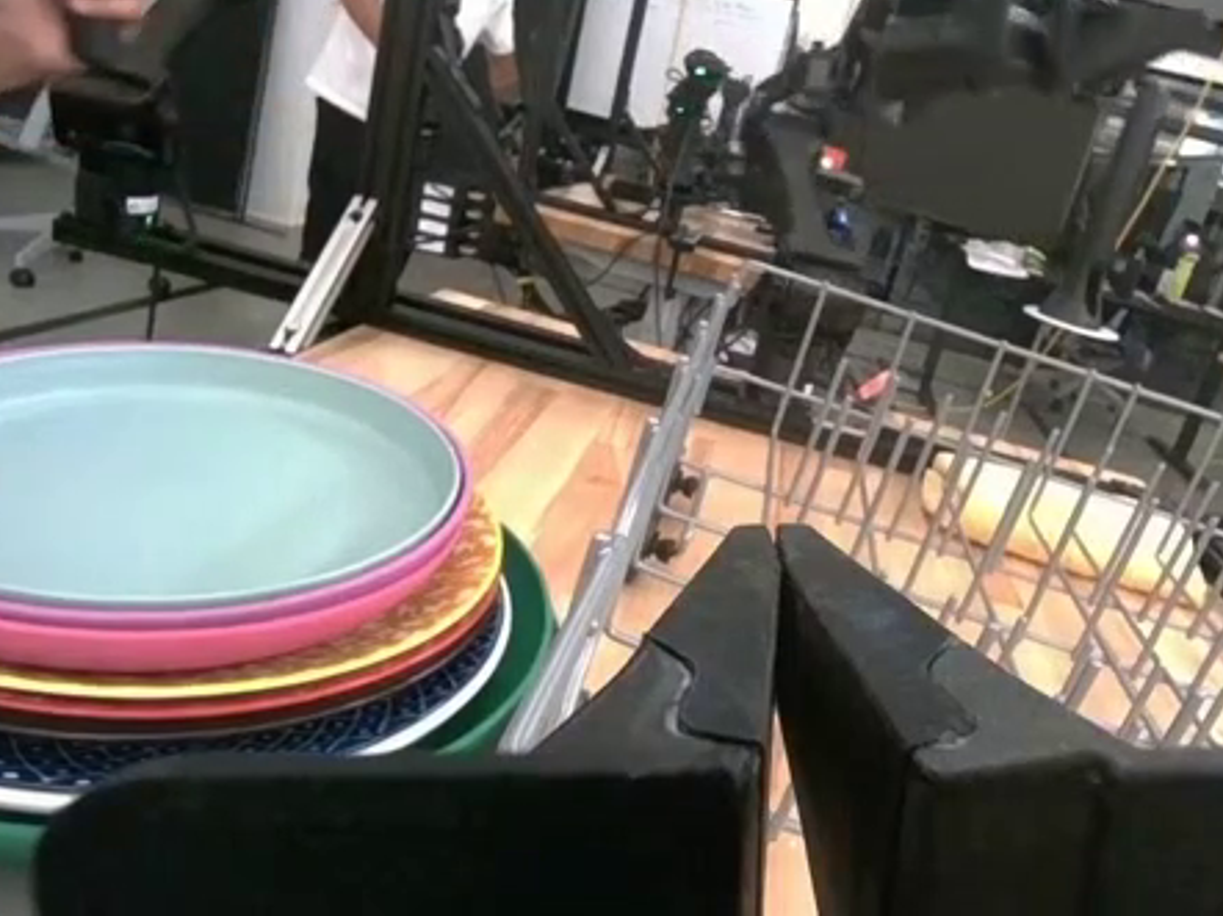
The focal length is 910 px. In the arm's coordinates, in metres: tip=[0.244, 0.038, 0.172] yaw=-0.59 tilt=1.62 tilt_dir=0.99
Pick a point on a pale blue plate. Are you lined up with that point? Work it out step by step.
Pale blue plate: at (123, 482)
Going straight down, the gripper lands: below the image
Error right in the image ~ -0.190 m
Error up in the image ~ 0.193 m
Image right, in the arm's axes = (cos(yaw), sin(yaw)) = (cos(-0.59), sin(-0.59)) = (0.831, -0.556)
Image up, in the arm's axes = (-sin(yaw), cos(yaw)) = (0.556, 0.831)
Move = error right * image right + error up * image up = -0.190 * (0.831, -0.556) + 0.193 * (0.556, 0.831) = (-0.051, 0.266) m
Target = tip + move = (0.244, 0.038) + (-0.051, 0.266) = (0.193, 0.304) m
Distance to move = sqrt((-0.051)**2 + 0.266**2) = 0.271 m
Lined up (within 0.02 m)? 0.271 >= 0.02, so no
